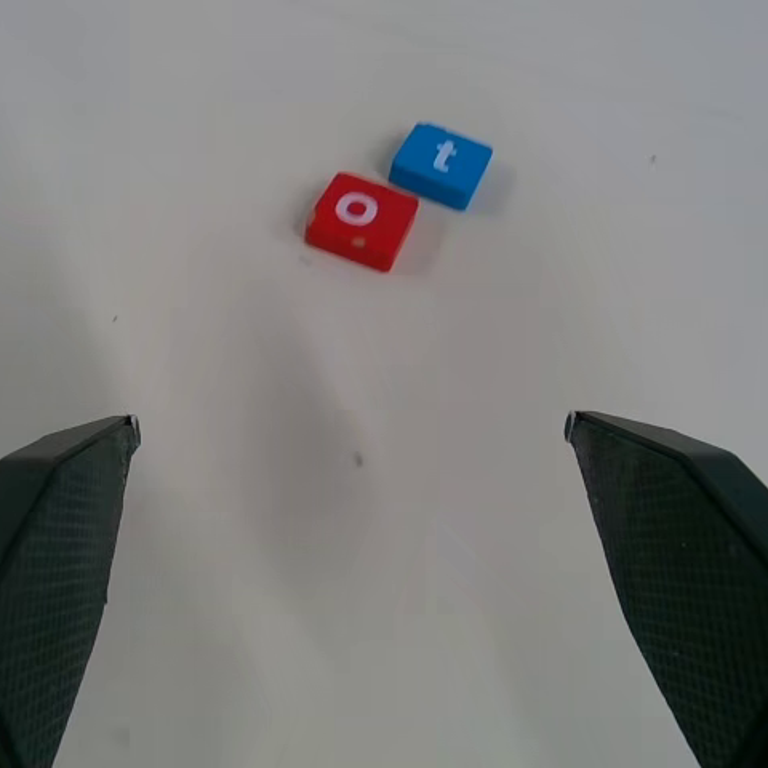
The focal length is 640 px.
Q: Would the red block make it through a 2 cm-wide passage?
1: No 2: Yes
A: 1
